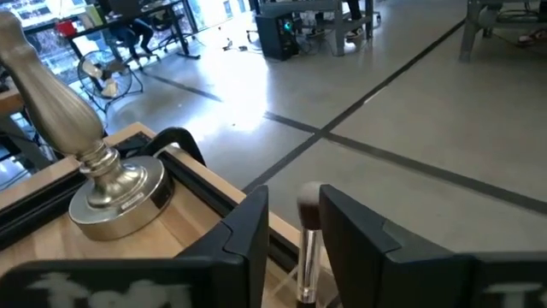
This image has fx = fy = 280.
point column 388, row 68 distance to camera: 2.47 m
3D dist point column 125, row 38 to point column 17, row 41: 4.21 m
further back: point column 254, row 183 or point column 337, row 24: point column 337, row 24
